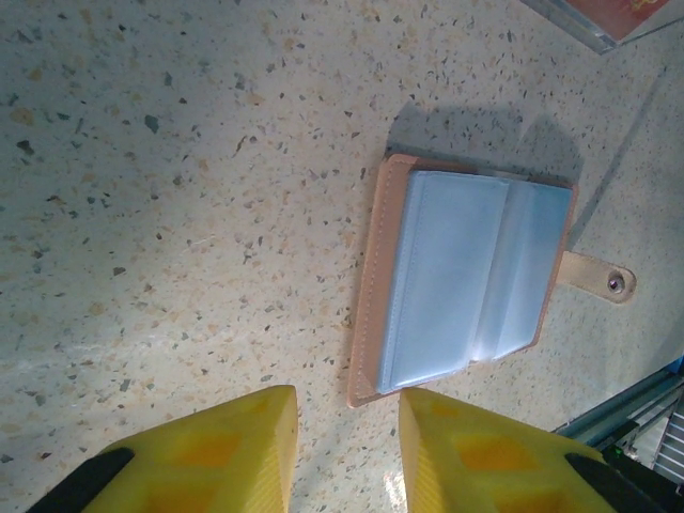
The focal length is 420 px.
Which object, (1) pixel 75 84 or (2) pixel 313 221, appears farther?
(2) pixel 313 221

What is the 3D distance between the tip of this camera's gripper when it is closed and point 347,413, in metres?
0.097

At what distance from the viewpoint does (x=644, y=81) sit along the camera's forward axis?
275 millimetres

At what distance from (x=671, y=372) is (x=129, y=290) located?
753 millimetres

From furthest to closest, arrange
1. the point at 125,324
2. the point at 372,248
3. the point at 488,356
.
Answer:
the point at 488,356
the point at 372,248
the point at 125,324

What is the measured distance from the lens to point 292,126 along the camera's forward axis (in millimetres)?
131

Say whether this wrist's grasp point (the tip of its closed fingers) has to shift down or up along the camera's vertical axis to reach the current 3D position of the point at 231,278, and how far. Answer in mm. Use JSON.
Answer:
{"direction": "up", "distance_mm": 27}

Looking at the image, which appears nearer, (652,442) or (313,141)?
(313,141)

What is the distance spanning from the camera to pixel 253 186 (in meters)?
0.128

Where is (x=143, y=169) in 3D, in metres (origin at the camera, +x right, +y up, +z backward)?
(-0.052, 0.023, -0.109)

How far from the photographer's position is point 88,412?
0.117 m

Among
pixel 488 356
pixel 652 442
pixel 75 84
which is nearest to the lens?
pixel 75 84

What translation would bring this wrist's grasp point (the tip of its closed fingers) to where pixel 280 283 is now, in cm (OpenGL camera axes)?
(-2.2, 2.5, -5.1)

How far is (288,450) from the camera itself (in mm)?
83

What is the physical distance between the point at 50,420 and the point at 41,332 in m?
0.026

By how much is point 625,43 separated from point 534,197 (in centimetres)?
10.4

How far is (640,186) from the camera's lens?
321mm

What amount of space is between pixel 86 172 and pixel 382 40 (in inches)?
4.02

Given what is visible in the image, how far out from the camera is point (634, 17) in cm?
20.5

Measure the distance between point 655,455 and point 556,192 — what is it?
67.5 centimetres

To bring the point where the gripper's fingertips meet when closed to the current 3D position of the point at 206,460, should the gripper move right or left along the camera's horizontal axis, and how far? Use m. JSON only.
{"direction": "left", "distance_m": 0.024}

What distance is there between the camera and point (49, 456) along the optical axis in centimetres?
11.3

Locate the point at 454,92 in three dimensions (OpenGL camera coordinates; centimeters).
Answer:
(4.6, 6.7, -17.0)

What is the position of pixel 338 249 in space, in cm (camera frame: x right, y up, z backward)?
(-0.1, 0.2, -15.6)

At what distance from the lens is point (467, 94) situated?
175 millimetres

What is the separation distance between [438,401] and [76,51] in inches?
4.32
